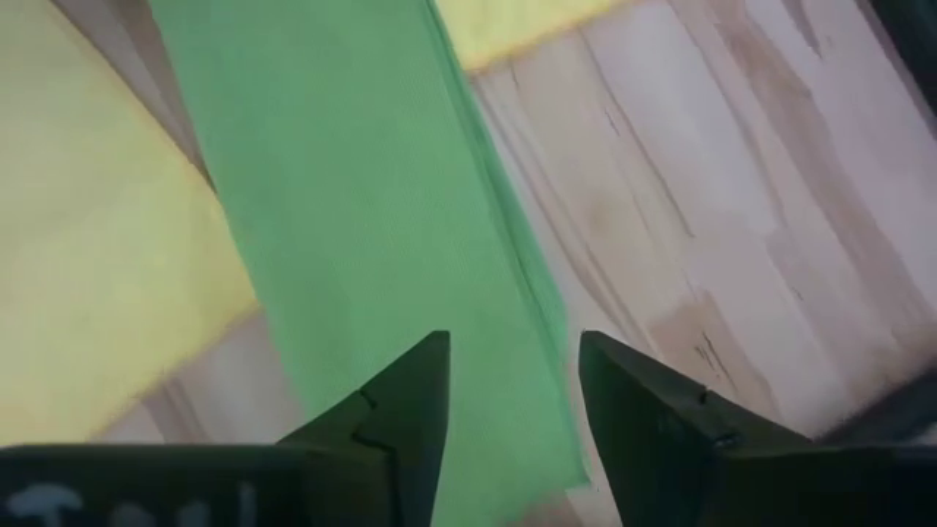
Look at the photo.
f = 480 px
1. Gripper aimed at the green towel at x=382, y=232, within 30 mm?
no
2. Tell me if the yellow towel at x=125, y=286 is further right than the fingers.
no
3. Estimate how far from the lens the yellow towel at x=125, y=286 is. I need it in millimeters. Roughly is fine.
254 mm
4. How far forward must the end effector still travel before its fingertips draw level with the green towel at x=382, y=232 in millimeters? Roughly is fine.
158 mm
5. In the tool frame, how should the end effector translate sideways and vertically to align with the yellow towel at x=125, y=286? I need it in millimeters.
197 mm to the left and 43 mm down
